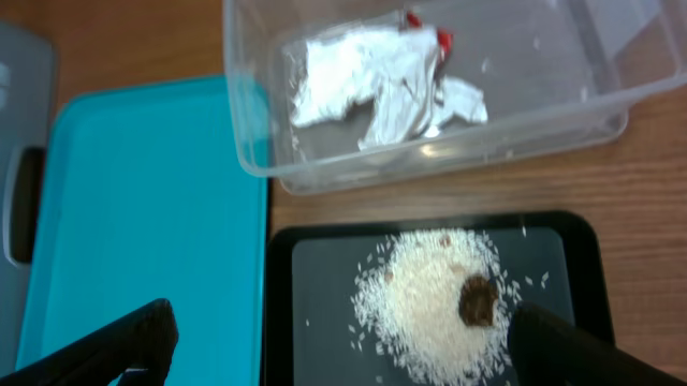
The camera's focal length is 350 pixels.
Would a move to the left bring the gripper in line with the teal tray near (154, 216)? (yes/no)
yes
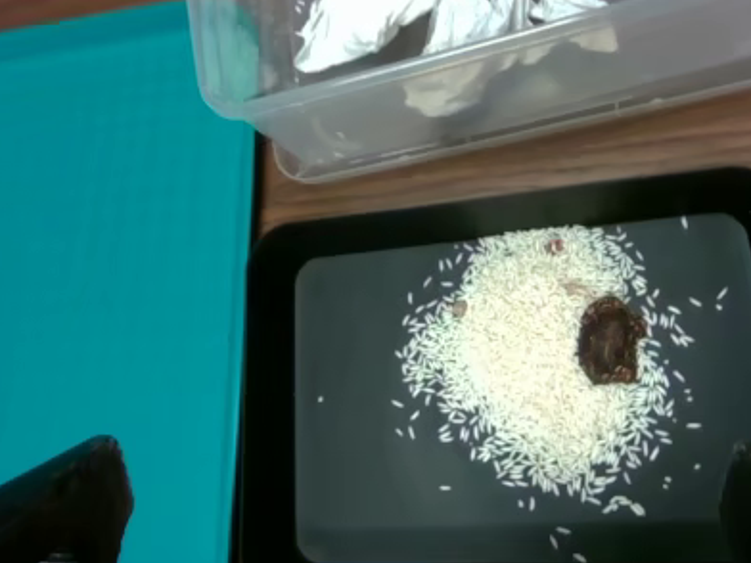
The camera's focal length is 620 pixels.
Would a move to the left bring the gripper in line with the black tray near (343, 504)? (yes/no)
yes
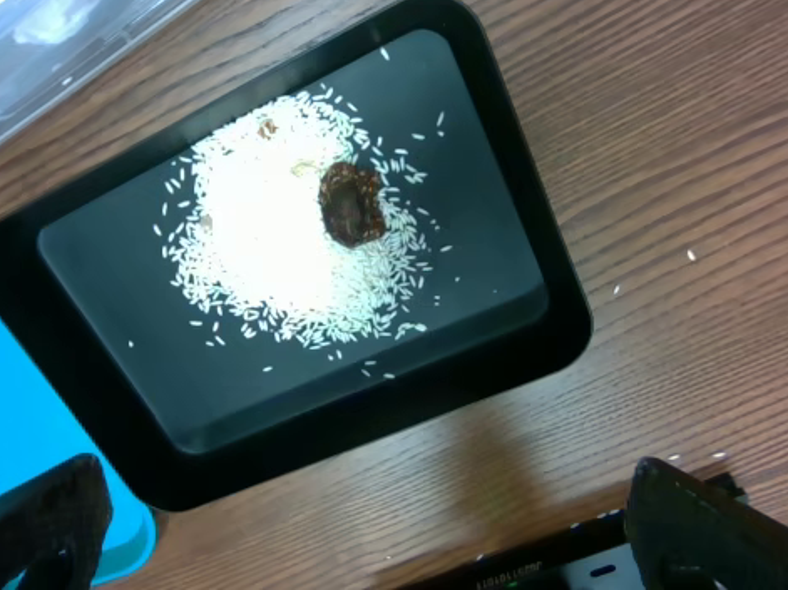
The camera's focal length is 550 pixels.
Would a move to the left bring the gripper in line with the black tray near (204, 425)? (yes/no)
yes
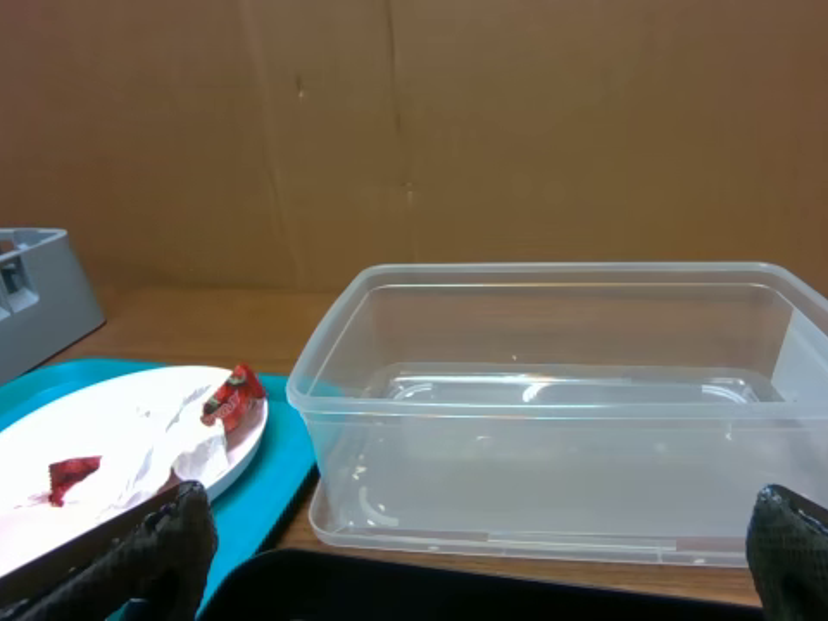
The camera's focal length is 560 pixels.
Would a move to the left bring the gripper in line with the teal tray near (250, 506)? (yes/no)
yes
